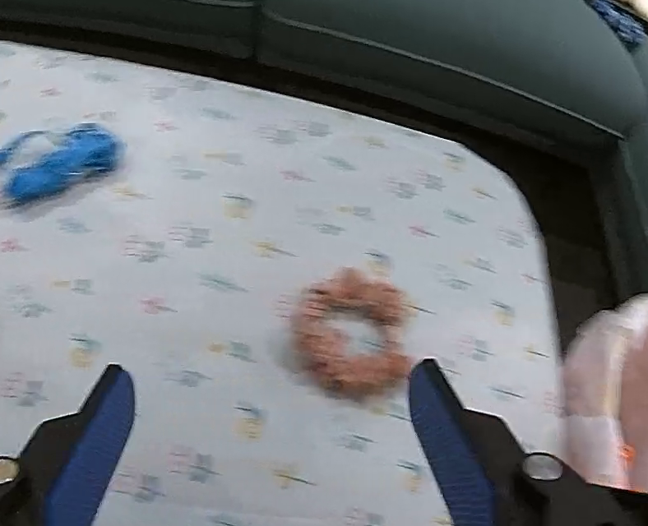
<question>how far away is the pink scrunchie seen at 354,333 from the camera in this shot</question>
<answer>Looks like 302 mm.</answer>
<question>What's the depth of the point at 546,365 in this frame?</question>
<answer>Depth: 333 mm.</answer>
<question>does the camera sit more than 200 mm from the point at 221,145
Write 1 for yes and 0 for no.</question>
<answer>1</answer>
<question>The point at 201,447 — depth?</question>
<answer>Estimated at 244 mm.</answer>
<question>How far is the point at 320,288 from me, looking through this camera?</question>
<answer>Roughly 299 mm.</answer>
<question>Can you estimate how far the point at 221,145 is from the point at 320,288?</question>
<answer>roughly 127 mm</answer>
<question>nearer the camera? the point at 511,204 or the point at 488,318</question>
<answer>The closer one is the point at 488,318.</answer>
